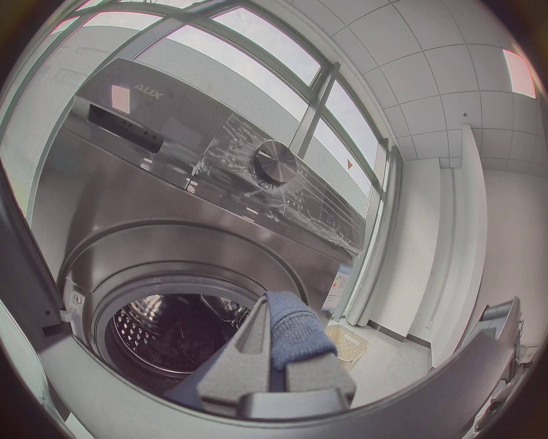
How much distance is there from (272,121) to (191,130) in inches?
44.98

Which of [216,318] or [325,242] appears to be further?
[216,318]

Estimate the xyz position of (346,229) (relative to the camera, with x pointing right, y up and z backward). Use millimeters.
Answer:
(146, -22, -280)

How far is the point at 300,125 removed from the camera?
1.165 m

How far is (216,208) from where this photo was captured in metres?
0.162

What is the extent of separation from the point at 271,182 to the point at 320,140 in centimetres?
131.1

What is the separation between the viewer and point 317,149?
1.206 metres

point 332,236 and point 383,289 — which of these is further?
point 383,289

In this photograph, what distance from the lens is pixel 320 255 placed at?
255 mm

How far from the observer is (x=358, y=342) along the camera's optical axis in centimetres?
62.9

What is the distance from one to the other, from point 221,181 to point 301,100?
147.8 cm

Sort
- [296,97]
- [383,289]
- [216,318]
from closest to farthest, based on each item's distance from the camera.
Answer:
1. [216,318]
2. [296,97]
3. [383,289]

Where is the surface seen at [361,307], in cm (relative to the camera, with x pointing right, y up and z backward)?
(117.1, -117.9, -160.4)

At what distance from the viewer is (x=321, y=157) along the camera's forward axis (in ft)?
4.076

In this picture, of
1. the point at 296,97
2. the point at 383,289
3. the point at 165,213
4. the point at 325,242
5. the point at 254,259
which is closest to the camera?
the point at 165,213

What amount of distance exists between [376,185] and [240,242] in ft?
7.598

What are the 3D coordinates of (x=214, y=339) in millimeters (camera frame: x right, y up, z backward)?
(-163, -331, -317)

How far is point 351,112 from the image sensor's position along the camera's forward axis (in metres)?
1.451

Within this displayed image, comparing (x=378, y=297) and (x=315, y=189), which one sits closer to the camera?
(x=315, y=189)

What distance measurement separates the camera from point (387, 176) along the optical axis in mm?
1910

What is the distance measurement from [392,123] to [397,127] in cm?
10.3

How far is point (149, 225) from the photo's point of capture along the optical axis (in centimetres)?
13.2

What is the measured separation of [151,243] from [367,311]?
2.406m
